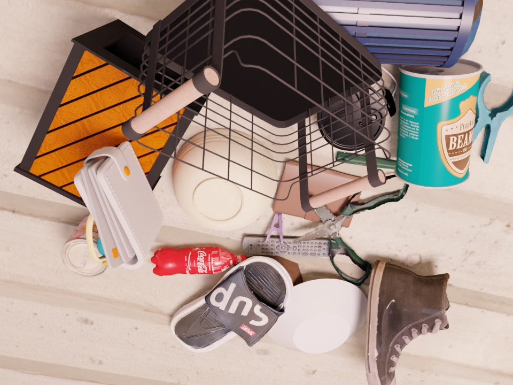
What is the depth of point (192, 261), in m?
0.732
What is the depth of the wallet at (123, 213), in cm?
50.5
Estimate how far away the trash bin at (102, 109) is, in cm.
59.7
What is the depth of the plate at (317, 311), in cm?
80.1
